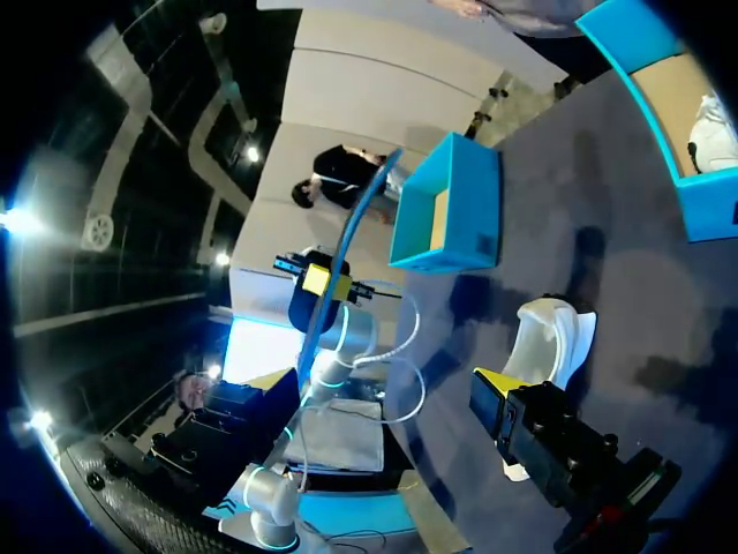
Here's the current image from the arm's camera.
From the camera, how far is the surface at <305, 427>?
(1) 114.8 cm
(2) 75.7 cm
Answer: 2
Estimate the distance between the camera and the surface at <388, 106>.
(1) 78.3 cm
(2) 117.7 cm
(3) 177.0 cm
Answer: 3
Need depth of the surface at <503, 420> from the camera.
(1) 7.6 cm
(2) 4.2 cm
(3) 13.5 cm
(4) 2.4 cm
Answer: 1
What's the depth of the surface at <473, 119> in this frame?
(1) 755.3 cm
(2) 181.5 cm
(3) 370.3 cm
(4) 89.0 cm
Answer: 2
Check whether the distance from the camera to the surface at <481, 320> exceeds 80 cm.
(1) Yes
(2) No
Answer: 2
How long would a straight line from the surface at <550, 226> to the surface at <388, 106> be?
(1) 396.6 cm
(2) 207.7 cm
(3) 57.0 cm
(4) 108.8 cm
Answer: 2
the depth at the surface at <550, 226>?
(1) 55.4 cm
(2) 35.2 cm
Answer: 2
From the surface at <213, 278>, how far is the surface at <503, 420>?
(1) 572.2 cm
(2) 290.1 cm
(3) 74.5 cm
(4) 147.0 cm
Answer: 1
